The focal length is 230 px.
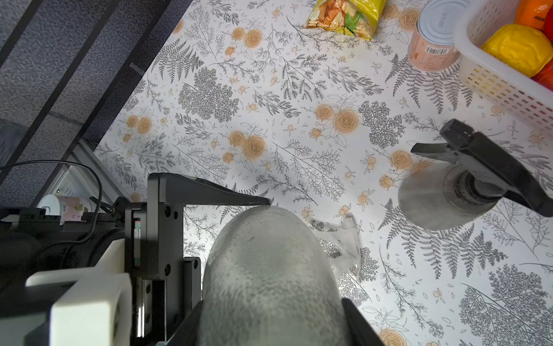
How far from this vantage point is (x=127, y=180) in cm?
51.8

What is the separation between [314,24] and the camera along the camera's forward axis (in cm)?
42.9

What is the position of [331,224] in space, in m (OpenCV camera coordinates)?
(0.091, 0.080, 0.381)

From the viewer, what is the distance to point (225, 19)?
0.525 metres

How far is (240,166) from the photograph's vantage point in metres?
0.447

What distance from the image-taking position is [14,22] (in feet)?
1.315

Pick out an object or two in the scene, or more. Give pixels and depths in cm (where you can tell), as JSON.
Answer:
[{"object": "smoky-grey translucent plastic bottle", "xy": [271, 295]}, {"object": "bench", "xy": [260, 79], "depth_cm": 47.0}, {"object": "clear-whitish nozzle", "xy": [338, 236]}]

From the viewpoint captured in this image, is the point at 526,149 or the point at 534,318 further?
the point at 526,149

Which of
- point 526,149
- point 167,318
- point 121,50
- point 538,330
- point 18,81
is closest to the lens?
point 167,318

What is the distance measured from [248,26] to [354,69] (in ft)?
0.809

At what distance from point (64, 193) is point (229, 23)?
555mm

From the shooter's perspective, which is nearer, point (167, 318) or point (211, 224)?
point (167, 318)

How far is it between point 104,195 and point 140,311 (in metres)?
0.483

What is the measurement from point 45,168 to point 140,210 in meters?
0.608

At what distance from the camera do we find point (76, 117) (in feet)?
1.806

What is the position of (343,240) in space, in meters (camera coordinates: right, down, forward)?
(0.102, 0.098, 0.356)

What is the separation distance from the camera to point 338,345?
0.223 ft

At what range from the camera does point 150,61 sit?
621mm
